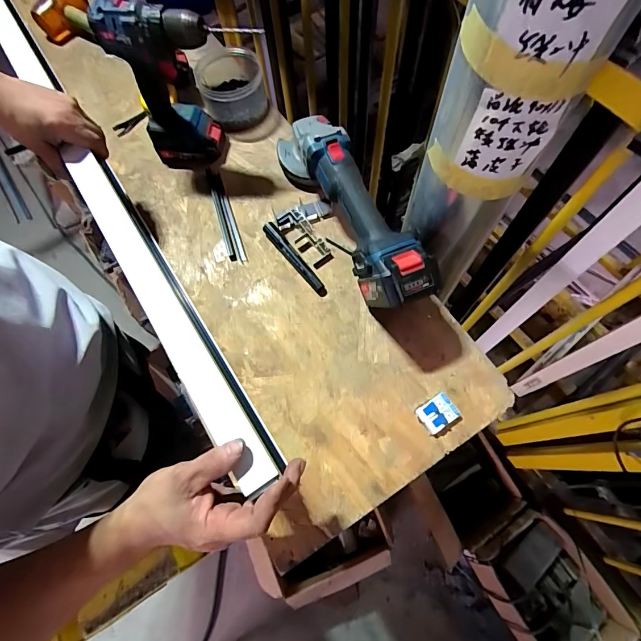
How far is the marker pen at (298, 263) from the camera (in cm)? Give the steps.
Edges: (265, 224), (325, 296)
Real size across the line of sight ≈ 14.4 cm
Size in pixels = √((325 - 265)² + (296 - 224)²) = 94 px
Focal length ≈ 380 px
Depth = focal length · real size / size in pixels = 380 · 14.4 / 94 = 58.2 cm
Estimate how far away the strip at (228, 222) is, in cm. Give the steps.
Edges: (211, 170), (238, 261)
Real size across the line of sight ≈ 15.8 cm
Size in pixels = √((238 - 211)² + (261 - 170)²) = 95 px
Depth = focal length · real size / size in pixels = 380 · 15.8 / 95 = 63.2 cm
